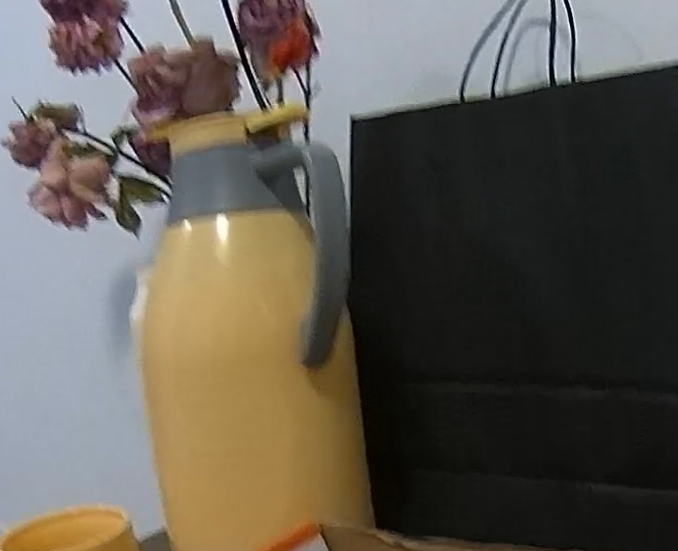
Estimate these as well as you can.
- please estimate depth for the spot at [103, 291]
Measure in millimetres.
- about 894mm
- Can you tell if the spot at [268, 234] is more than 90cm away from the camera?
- no
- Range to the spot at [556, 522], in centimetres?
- about 43.8cm
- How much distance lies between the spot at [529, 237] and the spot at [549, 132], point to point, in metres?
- about 0.071m
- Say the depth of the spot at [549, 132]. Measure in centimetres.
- about 44.6cm
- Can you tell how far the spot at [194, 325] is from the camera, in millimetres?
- about 413mm
